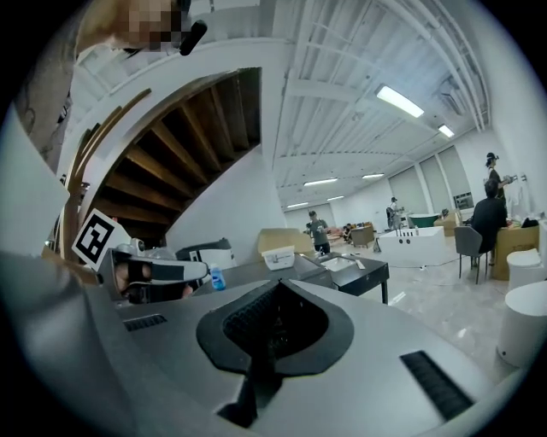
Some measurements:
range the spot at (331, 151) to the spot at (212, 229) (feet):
9.9
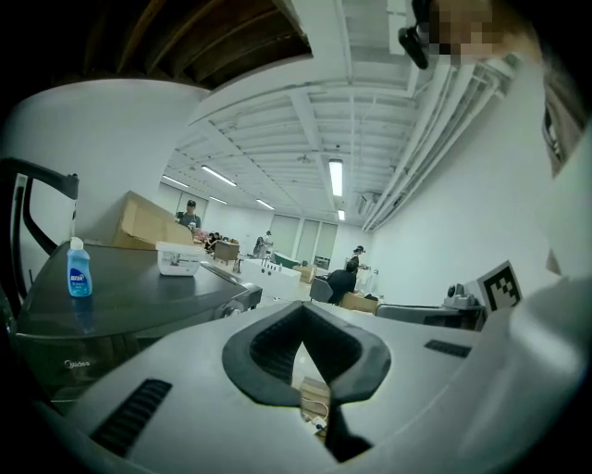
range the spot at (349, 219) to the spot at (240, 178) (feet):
12.1
